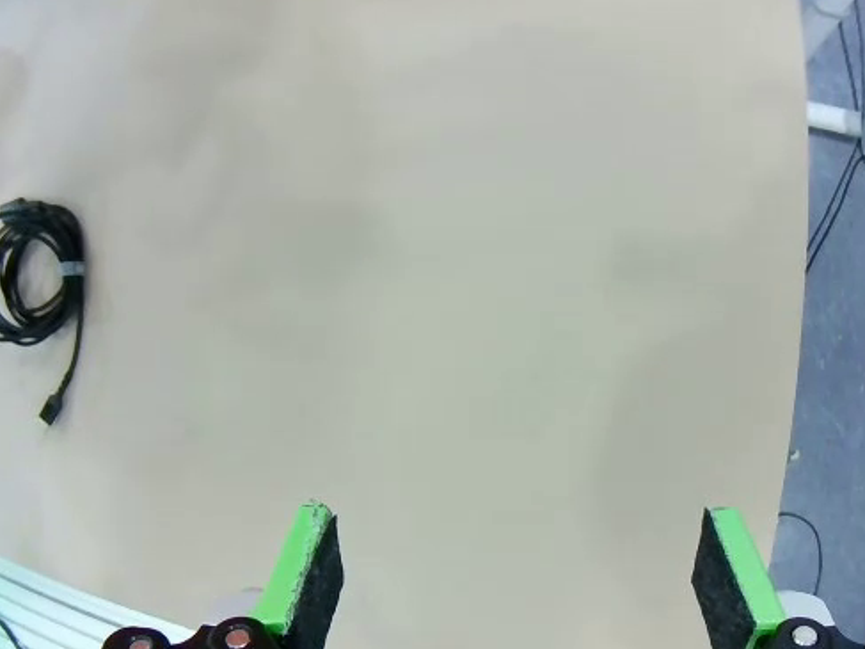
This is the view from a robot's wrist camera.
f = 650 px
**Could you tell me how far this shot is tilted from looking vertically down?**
11 deg

